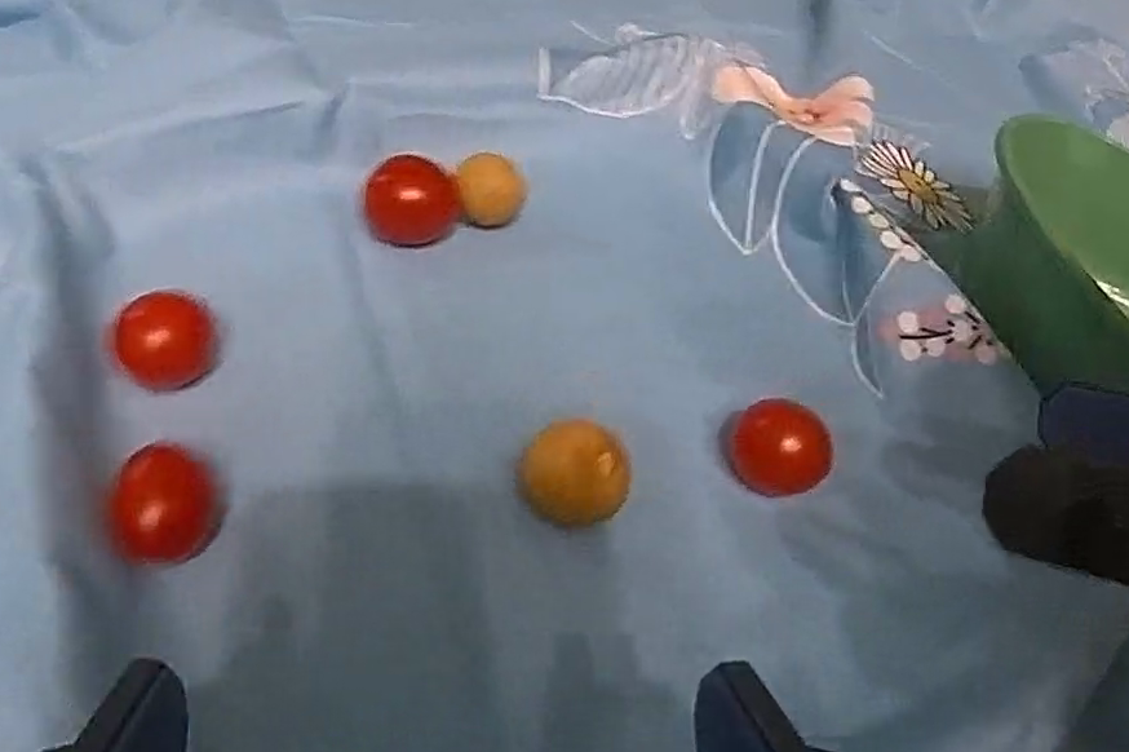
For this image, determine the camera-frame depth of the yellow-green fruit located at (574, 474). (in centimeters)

18.8 cm

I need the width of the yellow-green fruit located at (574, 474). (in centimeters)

2.7 cm

